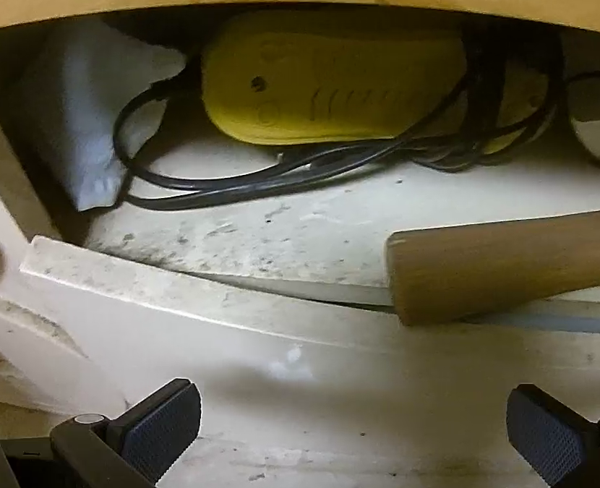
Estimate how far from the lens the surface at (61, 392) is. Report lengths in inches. 10.9 in
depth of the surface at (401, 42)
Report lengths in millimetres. 184 mm
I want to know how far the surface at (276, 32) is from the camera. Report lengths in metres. 0.179 m
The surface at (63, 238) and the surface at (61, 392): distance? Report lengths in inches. 4.7 in
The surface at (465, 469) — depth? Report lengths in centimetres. 31.6 cm
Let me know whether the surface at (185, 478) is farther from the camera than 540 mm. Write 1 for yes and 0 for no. 0
